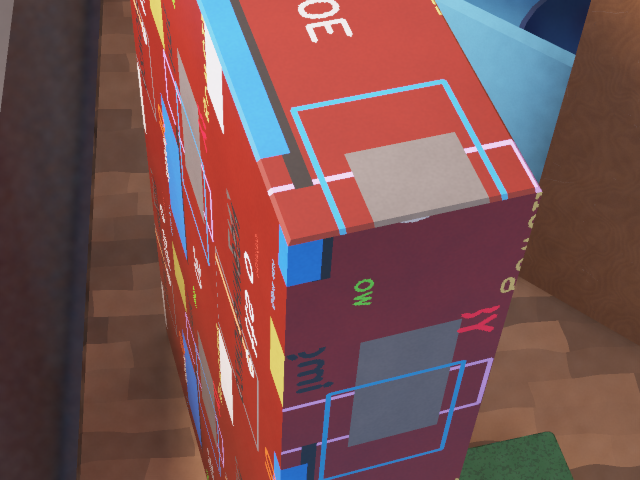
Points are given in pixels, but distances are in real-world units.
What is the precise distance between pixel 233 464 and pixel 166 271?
12.1 centimetres

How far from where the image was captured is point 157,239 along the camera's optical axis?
0.50m

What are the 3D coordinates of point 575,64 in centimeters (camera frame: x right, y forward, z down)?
(10.5, 47.5, -7.2)

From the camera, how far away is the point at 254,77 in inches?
9.65

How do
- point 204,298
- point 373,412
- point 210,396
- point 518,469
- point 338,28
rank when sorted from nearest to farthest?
point 338,28 → point 373,412 → point 204,298 → point 210,396 → point 518,469

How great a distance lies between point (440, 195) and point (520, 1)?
20.00 inches

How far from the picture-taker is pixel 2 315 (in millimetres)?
405

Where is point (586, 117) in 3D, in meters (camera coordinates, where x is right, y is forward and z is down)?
(0.113, 0.490, -0.052)

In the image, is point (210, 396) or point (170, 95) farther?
point (210, 396)

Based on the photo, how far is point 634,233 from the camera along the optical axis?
51.6 centimetres

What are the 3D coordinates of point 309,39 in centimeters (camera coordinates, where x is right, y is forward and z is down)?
(-0.2, 25.3, -4.4)

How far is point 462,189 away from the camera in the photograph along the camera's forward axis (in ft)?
0.75

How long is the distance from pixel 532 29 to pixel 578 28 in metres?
0.04

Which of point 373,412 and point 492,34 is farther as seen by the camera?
point 492,34

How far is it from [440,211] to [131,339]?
1.160ft

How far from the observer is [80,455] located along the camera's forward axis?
1.692 feet

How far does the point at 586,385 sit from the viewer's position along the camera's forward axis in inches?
21.63

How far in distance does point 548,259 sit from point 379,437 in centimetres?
29.2

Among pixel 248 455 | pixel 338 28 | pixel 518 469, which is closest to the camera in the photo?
pixel 338 28

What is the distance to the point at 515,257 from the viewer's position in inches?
9.64

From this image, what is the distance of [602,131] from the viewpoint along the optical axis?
489mm

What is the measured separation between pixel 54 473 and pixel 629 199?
0.28 m

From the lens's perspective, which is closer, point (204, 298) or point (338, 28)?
point (338, 28)
